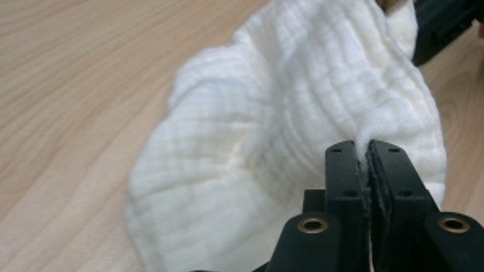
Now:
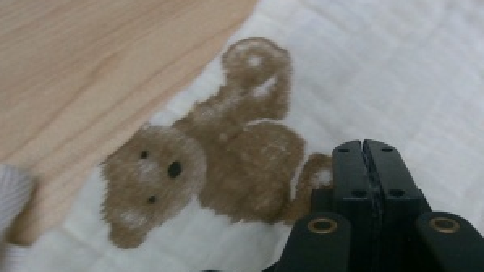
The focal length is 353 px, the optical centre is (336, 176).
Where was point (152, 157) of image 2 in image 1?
out of view
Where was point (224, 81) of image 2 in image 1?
out of view
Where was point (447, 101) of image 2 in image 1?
[141, 74]
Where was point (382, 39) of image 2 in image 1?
[91, 42]
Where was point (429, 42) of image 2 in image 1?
[130, 41]
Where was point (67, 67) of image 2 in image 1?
out of view
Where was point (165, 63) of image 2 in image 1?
out of view
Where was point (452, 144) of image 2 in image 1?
[141, 98]
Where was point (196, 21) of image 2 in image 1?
out of view
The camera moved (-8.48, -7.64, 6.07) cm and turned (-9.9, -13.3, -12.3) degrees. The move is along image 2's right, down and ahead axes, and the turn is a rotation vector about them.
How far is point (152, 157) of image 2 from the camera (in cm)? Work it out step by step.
Match in image 1: out of view, so can't triangulate
Estimated depth ≈ 11.1 cm
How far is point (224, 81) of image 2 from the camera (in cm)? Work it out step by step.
Match in image 1: out of view, so can't triangulate
Estimated depth ≈ 12.3 cm
